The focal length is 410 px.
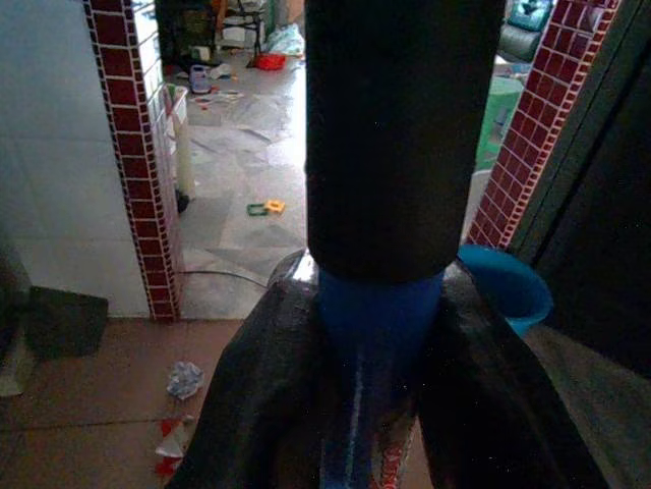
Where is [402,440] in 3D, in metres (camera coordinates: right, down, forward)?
(0.016, 0.042, 0.087)

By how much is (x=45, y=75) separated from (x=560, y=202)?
113.7 cm

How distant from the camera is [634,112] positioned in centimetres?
88.2

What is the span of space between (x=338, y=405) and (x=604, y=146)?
1097mm

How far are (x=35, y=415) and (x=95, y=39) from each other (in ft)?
2.44

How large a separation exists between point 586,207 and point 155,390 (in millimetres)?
1099

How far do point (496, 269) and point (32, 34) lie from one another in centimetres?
107.8

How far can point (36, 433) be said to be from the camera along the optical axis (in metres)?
0.83

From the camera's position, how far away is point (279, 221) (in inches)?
58.62

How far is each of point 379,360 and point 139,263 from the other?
3.269 feet

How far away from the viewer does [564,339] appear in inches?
45.79

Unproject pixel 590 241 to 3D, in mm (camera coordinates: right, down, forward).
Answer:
(660, 4, 1036)

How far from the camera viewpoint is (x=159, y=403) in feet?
2.94

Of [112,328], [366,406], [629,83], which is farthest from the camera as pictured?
[112,328]

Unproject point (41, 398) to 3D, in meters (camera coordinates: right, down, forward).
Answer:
(-0.603, 0.335, 0.881)

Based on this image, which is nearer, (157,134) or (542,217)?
(157,134)

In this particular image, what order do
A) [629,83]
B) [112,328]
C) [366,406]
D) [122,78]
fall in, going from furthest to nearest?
[112,328]
[629,83]
[122,78]
[366,406]

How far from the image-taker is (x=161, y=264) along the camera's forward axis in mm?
963

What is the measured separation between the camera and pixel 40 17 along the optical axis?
0.66m

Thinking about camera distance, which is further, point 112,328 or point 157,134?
point 112,328

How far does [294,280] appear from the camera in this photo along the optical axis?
74 millimetres

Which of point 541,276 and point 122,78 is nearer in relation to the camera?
point 122,78

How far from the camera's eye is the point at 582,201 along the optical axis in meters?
1.01
